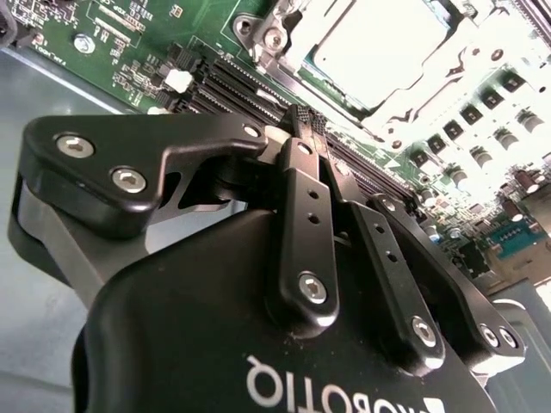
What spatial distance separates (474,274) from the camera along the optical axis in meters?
0.21

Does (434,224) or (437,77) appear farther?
(434,224)

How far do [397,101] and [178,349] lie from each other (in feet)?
0.46

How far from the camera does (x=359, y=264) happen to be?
0.10m

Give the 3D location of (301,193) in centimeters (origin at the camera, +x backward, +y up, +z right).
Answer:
(-9.9, 0.4, 0.8)

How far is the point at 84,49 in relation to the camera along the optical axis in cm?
14.5

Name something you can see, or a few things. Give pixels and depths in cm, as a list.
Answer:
- cpu cover [448,64]: 14.3 cm

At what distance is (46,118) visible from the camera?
3.05 inches

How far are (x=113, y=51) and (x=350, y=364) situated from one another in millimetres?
152

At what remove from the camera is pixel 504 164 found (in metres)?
0.18

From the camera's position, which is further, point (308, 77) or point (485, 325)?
point (308, 77)

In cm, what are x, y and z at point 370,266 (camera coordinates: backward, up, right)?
(-9.0, -1.6, 2.6)

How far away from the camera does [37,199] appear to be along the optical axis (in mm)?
75

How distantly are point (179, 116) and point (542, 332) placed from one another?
8.42 inches

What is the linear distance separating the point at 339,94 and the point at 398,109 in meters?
0.03

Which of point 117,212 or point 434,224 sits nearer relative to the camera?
point 117,212

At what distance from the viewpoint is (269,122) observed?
0.543 feet

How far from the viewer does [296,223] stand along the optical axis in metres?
0.09
